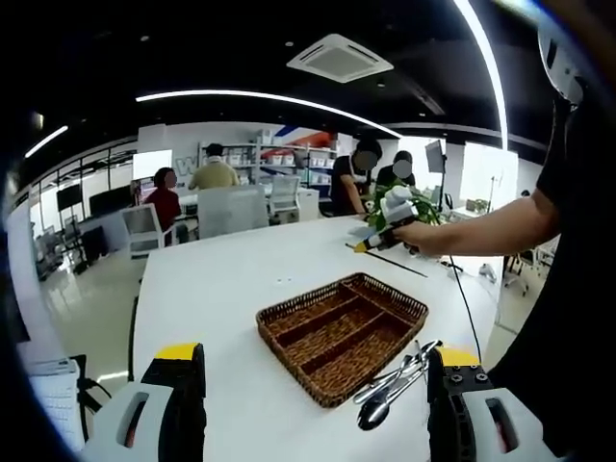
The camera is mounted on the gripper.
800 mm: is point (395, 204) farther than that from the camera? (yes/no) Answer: No.
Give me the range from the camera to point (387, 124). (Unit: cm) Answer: ~485.3 cm.
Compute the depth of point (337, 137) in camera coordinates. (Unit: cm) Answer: ~534.0 cm.
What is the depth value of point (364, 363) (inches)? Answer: ~14.0 in.
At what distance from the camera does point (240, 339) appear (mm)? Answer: ~398 mm.
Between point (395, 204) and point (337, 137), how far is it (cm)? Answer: ~588.6 cm.
